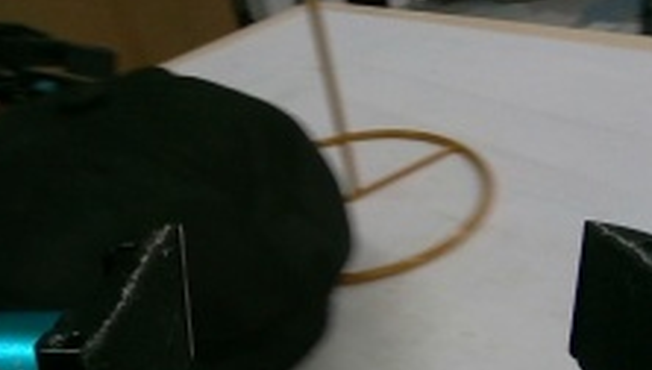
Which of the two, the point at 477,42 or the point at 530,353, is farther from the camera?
the point at 477,42

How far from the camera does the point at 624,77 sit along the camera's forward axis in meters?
0.436

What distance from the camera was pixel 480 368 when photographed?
24.3 cm

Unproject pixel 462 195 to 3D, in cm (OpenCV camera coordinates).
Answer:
(7.4, 0.6, 34.9)

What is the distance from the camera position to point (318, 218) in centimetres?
23.7

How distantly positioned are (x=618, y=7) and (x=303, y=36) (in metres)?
2.273

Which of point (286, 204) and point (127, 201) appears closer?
point (127, 201)

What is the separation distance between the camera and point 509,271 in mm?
288

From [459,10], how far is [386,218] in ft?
8.977

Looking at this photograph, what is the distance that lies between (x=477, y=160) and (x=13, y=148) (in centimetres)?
25.5

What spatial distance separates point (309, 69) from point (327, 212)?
35.4 cm

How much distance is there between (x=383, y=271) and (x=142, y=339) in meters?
0.227

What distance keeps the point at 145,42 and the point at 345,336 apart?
1935 millimetres

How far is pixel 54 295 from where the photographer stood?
0.582 ft

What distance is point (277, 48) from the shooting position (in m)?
0.649

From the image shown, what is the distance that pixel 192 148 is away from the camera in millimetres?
215

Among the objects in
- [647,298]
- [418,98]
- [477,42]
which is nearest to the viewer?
[647,298]

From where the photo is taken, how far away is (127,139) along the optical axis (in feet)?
0.687

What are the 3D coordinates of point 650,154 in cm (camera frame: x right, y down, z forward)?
(17.5, -1.6, 34.8)

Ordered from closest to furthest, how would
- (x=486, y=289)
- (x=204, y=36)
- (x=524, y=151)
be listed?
(x=486, y=289) < (x=524, y=151) < (x=204, y=36)

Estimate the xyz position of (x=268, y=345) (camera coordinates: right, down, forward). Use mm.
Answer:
(-19, 54, 212)

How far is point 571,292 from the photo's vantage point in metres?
0.269

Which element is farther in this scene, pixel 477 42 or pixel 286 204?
pixel 477 42
